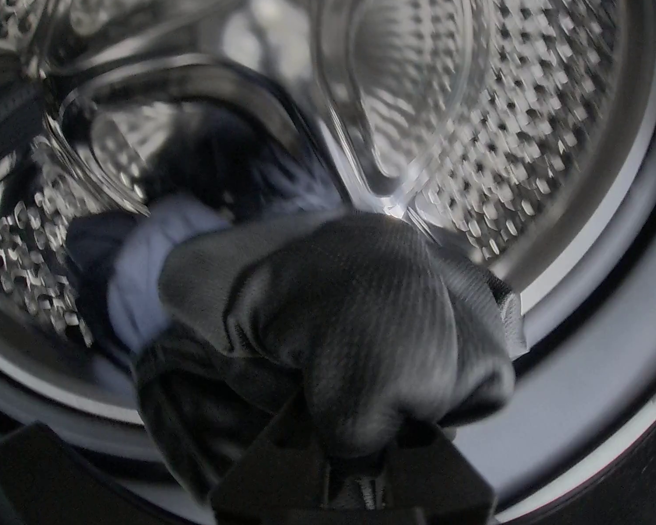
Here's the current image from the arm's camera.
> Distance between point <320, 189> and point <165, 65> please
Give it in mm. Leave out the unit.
216
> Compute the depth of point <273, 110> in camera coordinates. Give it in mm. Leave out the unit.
193
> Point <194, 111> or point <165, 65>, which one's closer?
point <165, 65>
